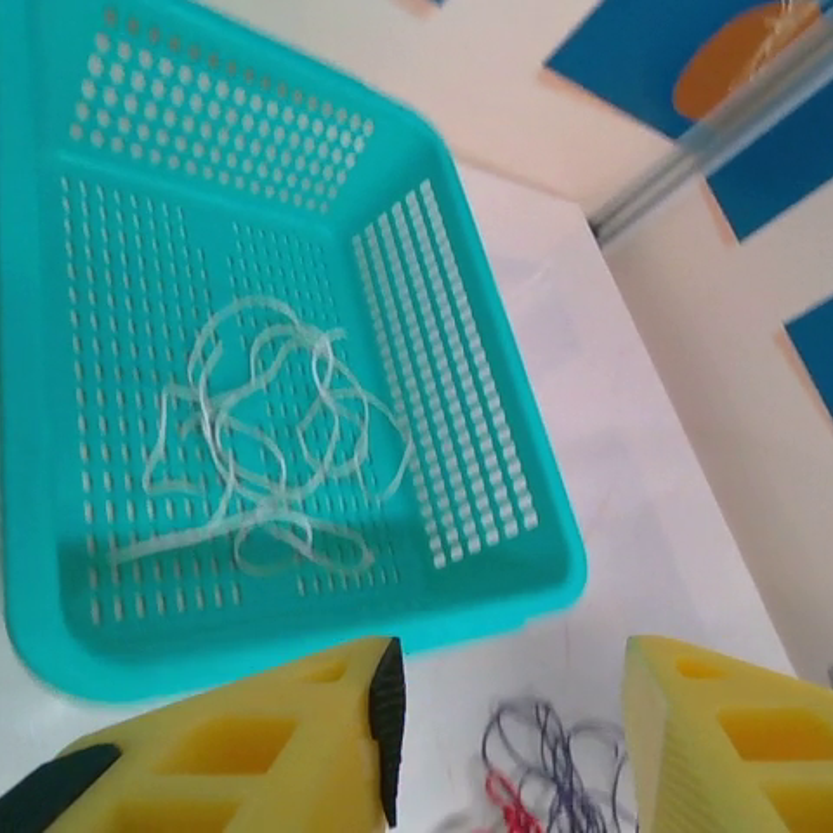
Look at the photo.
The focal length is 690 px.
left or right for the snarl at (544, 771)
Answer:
right
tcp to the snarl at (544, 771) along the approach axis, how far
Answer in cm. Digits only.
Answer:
21.2
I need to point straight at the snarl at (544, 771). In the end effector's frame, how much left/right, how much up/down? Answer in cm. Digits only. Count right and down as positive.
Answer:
2.3, 30.6
